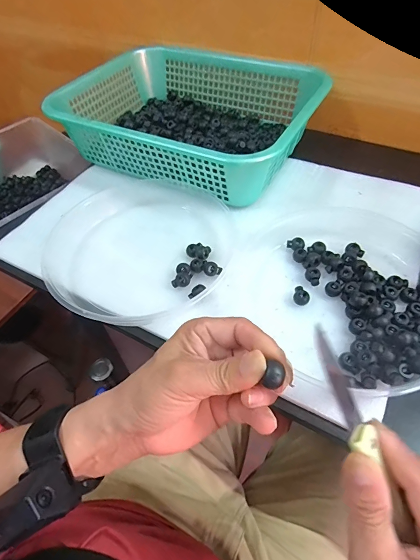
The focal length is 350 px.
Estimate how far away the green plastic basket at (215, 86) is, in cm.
57.4
